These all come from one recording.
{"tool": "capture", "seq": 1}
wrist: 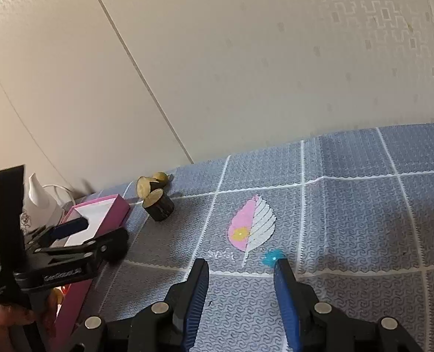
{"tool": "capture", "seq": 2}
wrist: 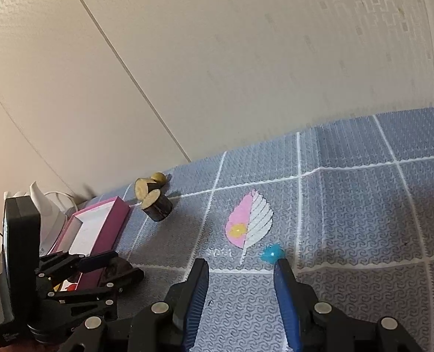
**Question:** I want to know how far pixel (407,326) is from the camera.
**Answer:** roughly 79 mm

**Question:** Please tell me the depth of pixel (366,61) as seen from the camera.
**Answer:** roughly 201 mm

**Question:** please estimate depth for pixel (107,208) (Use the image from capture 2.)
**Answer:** roughly 372 mm

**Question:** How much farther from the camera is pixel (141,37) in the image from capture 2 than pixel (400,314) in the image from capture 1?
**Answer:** 156 mm

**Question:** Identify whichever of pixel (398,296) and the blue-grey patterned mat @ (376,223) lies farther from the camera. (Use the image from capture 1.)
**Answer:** the blue-grey patterned mat @ (376,223)

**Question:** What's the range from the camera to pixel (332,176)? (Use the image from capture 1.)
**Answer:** roughly 217 mm

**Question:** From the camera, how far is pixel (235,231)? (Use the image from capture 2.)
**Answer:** roughly 214 mm

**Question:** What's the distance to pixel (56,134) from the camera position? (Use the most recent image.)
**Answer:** roughly 403 mm

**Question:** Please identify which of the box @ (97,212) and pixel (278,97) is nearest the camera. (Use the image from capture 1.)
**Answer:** pixel (278,97)

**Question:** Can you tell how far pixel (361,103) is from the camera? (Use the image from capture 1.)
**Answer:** roughly 235 mm

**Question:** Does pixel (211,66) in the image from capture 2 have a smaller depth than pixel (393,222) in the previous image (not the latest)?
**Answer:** nope

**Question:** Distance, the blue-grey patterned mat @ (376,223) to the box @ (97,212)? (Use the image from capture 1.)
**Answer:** roughly 436 mm

